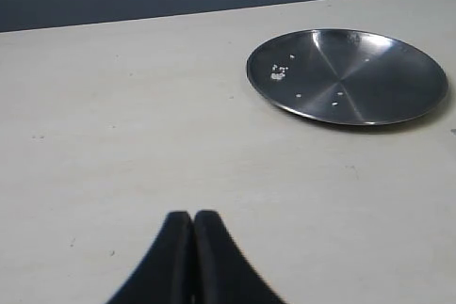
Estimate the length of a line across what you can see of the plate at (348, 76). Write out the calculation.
Actual span ≈ 19.7 cm
Edge pixels: (248, 77), (447, 77)
Apparent span = 447 - 248 = 199 px
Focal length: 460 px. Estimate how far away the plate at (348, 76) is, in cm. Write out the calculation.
Distance from the camera = focal length * actual span / apparent span = 460 * 19.7 / 199 = 45.5 cm
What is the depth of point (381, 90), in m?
0.47
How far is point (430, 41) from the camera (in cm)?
56.8
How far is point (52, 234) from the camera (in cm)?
34.0
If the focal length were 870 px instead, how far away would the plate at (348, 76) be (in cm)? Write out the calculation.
Distance from the camera = focal length * actual span / apparent span = 870 * 19.7 / 199 = 86.1 cm
